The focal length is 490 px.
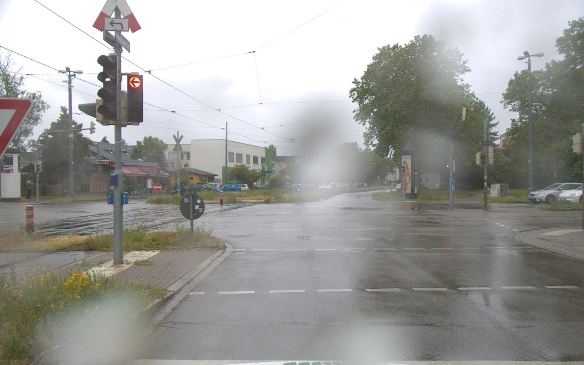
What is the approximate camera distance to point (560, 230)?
49.5 feet

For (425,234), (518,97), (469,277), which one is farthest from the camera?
(518,97)

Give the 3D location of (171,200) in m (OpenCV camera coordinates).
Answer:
(-8.83, 1.39, 34.44)

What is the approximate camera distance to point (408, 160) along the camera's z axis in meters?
46.3

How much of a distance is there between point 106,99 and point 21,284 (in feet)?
13.1

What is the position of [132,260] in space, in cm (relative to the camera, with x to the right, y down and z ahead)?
(-308, 144, 923)

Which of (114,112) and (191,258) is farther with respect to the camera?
(191,258)

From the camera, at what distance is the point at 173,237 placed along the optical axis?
11.5 meters

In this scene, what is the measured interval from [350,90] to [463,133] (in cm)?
1296

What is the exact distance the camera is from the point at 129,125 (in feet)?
29.0

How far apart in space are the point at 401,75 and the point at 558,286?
1875 inches

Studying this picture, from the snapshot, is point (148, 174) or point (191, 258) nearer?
point (191, 258)

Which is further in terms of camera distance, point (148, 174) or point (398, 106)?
point (148, 174)

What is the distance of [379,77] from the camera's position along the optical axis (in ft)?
162

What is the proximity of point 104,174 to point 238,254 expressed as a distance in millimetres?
54861

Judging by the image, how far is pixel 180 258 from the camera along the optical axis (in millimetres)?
9428

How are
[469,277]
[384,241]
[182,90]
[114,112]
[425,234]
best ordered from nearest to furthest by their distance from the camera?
[469,277]
[114,112]
[182,90]
[384,241]
[425,234]

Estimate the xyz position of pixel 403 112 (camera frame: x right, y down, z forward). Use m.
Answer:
(10.59, -6.29, 48.63)

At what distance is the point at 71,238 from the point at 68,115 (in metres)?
41.4

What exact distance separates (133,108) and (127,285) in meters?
3.70

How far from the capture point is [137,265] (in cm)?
856

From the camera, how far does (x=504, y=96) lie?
130 ft

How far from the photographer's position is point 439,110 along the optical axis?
55408mm
